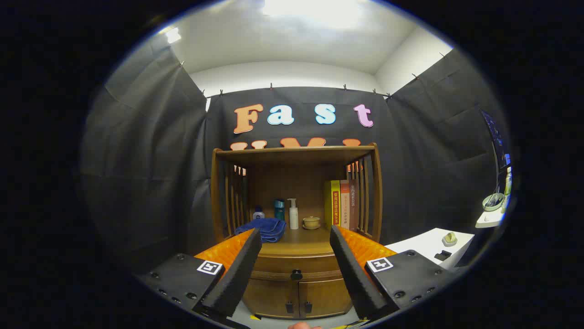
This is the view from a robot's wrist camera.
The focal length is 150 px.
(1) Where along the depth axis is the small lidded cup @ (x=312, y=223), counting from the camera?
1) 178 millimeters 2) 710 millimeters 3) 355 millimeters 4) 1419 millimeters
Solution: 2
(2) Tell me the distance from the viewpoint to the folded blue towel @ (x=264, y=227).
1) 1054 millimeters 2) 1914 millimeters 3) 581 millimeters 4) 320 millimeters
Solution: 3
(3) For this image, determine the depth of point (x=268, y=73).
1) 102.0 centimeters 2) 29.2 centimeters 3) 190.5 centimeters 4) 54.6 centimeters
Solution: 3
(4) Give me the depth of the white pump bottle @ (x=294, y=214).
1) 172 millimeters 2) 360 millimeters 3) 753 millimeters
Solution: 3
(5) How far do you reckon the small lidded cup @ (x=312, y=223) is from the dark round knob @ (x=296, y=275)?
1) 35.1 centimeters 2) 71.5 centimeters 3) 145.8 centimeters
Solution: 1
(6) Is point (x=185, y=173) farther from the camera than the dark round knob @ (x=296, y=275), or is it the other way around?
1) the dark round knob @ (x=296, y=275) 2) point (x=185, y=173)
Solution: 2
